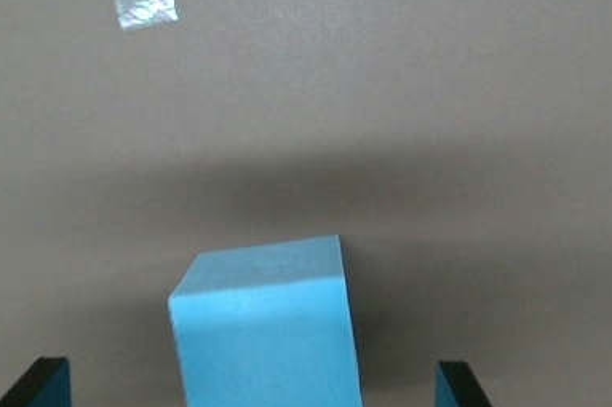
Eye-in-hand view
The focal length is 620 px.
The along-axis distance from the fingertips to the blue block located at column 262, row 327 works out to 1.0 inches.
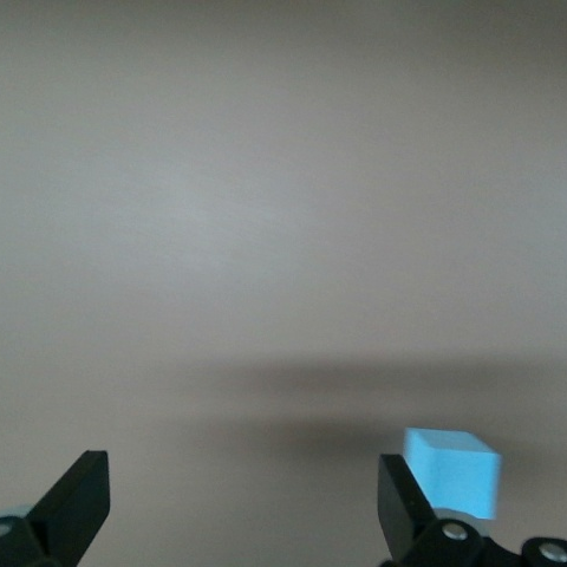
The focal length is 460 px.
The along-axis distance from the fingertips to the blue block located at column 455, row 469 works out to 8.4 inches.
